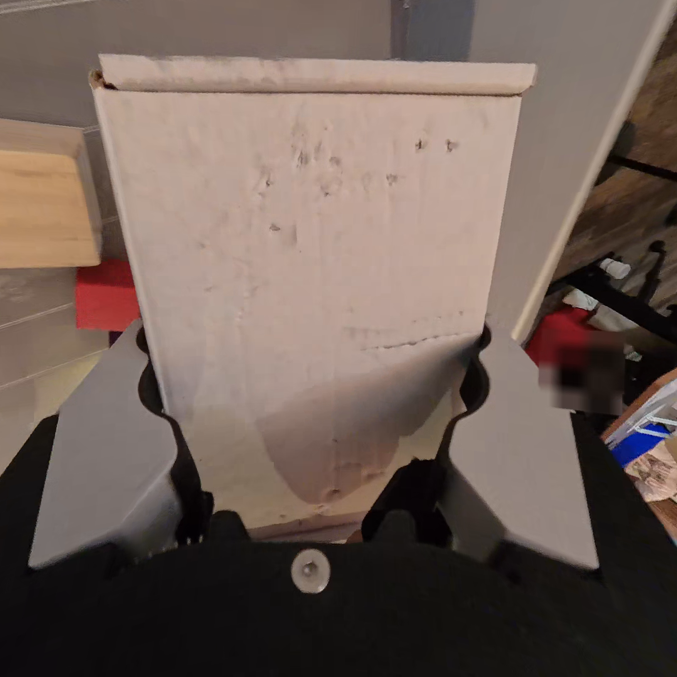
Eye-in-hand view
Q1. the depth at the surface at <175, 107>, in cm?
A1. Approximately 7cm.

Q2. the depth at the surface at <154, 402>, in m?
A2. The camera is 0.09m from the surface at <154, 402>.

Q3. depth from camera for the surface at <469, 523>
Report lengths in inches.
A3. About 3in from the camera.

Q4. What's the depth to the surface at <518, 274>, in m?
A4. 0.16m.

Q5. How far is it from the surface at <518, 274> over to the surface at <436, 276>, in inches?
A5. Looks like 3in.

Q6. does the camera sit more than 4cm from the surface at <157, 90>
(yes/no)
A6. yes

